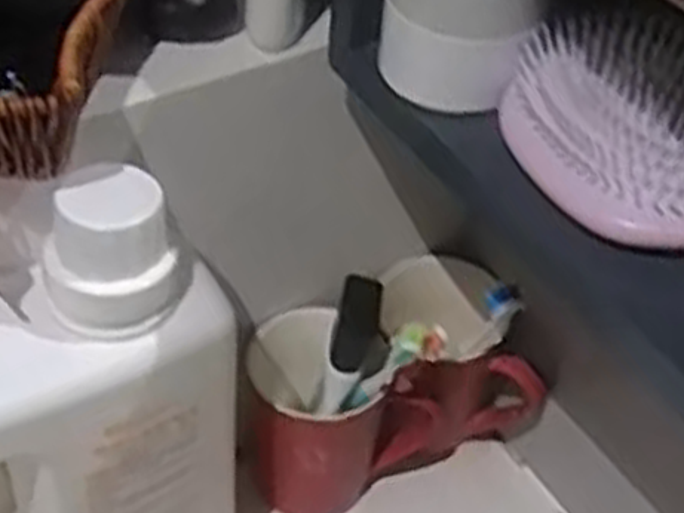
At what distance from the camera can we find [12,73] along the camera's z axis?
0.500 meters

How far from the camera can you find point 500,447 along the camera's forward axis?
760 mm

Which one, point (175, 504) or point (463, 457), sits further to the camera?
point (463, 457)

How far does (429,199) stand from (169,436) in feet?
0.758

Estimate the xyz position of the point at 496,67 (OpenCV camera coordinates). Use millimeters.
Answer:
(62, -77, 480)

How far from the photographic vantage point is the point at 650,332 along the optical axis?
0.669m

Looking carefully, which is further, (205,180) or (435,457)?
(435,457)

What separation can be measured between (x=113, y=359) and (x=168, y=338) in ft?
0.088

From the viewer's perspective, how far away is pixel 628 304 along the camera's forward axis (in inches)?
26.42

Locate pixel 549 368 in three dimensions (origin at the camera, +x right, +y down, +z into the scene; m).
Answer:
(0.125, 0.068, 0.708)

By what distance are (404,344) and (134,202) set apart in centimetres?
16.7

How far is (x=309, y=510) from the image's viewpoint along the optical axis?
2.322ft

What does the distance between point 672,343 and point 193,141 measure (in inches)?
11.57

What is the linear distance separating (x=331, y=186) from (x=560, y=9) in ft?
0.662

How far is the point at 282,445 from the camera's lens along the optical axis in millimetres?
643

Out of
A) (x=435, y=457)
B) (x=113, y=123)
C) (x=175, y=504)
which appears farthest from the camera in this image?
(x=435, y=457)

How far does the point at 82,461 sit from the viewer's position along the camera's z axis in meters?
0.521

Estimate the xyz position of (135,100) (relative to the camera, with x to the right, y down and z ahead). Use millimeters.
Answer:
(-95, -72, 528)

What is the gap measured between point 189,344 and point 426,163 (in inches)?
8.37

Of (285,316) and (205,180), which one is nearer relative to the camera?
(205,180)

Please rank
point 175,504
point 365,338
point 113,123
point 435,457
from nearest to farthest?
point 113,123, point 175,504, point 365,338, point 435,457

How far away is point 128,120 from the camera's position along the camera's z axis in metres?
0.524

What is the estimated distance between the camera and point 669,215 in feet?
1.411
